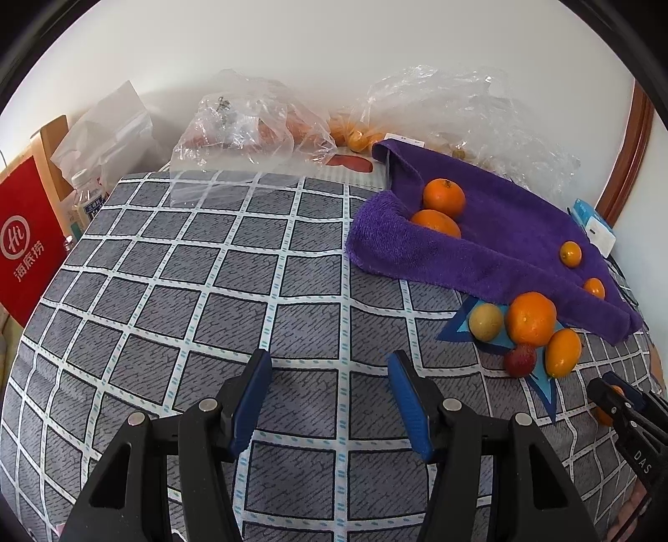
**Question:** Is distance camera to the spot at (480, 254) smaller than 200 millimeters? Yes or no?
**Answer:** yes

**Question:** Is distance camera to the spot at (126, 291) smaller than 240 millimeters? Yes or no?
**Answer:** yes

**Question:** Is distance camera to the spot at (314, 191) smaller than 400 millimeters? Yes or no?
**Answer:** yes

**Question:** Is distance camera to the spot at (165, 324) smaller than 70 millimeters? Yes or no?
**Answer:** no

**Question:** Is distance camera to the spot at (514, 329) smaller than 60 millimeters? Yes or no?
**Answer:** no

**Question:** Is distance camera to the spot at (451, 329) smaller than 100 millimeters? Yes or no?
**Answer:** no

